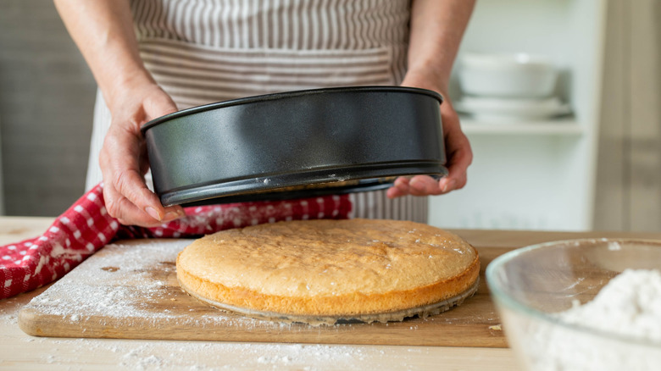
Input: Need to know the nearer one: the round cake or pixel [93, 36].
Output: round cake
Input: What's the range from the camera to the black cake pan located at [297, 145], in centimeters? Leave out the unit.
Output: 74.4
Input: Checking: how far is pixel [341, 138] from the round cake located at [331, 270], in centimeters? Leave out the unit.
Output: 12.2
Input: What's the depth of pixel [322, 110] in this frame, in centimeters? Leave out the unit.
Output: 74.4
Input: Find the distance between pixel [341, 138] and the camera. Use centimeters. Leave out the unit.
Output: 75.0
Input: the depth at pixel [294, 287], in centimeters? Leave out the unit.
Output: 76.7
